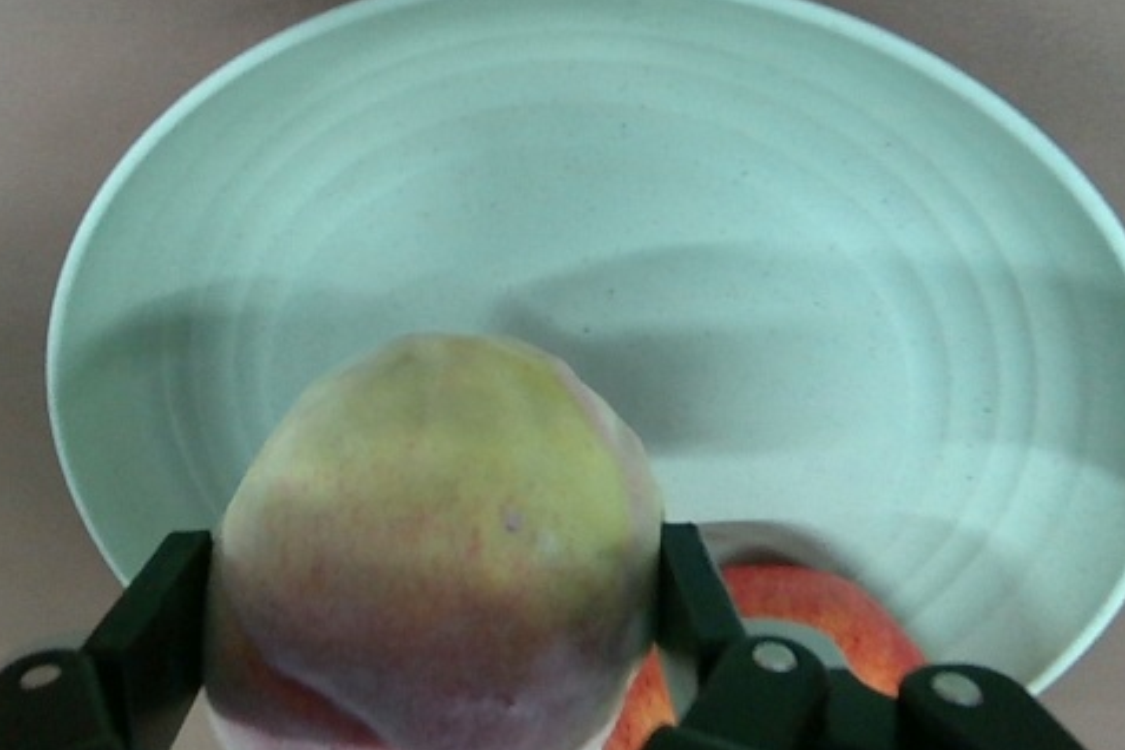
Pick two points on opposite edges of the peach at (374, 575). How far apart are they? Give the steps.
Physical size ~ 6.8 cm
Edges: (211, 575), (654, 575)
Size in pixels = 654 - 211 = 443 px
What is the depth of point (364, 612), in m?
0.127
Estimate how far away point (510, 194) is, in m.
0.176
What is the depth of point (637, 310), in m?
0.186
